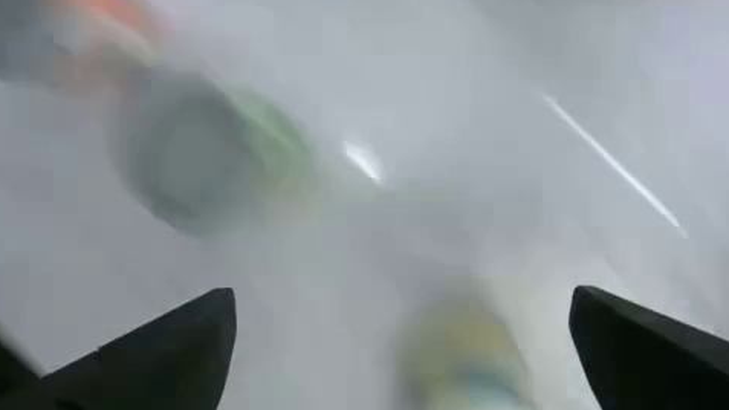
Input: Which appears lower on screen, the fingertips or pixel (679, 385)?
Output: pixel (679, 385)
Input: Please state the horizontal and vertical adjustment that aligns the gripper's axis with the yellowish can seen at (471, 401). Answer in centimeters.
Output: right by 4.9 and down by 13.5
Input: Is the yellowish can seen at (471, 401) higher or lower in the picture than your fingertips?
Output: lower
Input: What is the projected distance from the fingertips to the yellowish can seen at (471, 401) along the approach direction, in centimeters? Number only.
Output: 13.7
